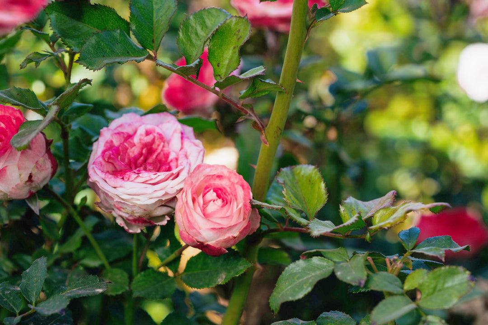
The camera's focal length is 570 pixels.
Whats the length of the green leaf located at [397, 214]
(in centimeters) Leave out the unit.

5.5

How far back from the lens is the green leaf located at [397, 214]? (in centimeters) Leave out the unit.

38.4

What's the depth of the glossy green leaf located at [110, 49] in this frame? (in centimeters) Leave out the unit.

42.4

